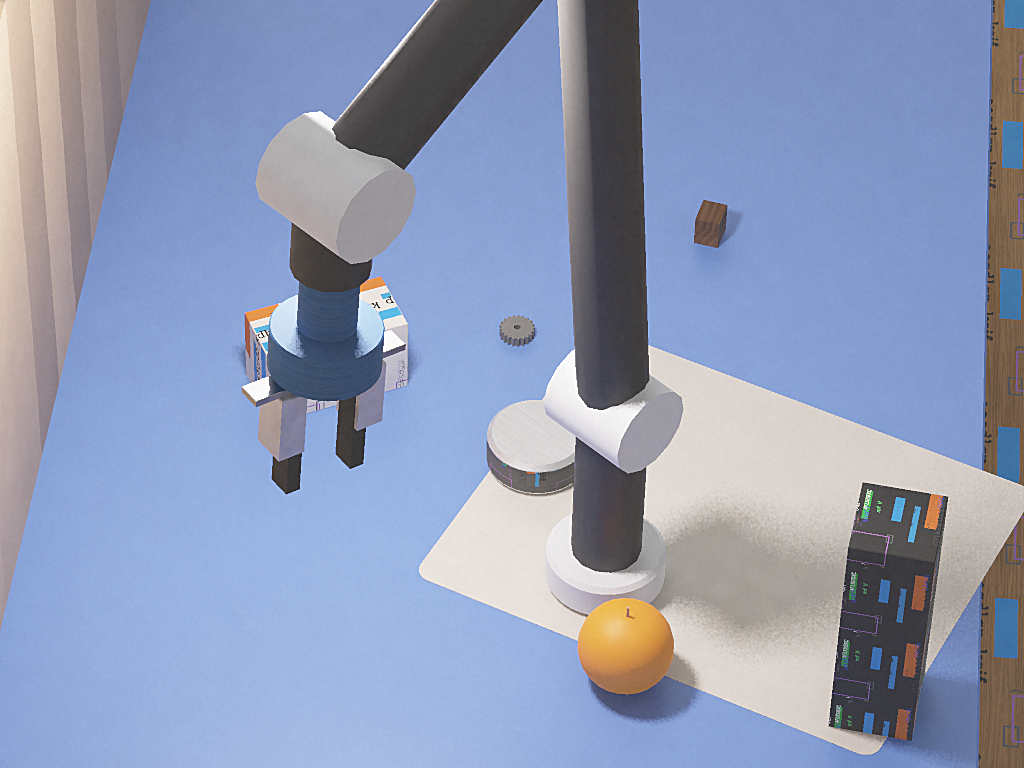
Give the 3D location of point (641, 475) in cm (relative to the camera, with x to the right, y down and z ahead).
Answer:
(10.4, 7.3, 340.9)

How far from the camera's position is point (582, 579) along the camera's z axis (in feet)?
11.367

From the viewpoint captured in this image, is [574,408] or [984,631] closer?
[574,408]

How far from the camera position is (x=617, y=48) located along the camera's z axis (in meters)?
3.046

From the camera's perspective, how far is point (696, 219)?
378.5 centimetres

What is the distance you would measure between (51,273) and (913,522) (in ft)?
2.573

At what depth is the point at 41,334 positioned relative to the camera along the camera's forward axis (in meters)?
3.548

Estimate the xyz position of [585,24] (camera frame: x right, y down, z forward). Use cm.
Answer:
(5.2, -25.6, 302.5)

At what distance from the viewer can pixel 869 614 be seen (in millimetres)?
3302

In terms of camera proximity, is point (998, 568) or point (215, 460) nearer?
point (215, 460)

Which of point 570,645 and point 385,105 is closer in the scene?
point 385,105

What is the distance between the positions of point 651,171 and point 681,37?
0.192 m

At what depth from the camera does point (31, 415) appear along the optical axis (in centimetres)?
353.0

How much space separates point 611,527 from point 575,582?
0.205 ft

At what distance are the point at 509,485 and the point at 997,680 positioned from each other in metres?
1.050

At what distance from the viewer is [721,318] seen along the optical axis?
3.737 metres

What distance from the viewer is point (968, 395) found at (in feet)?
12.056
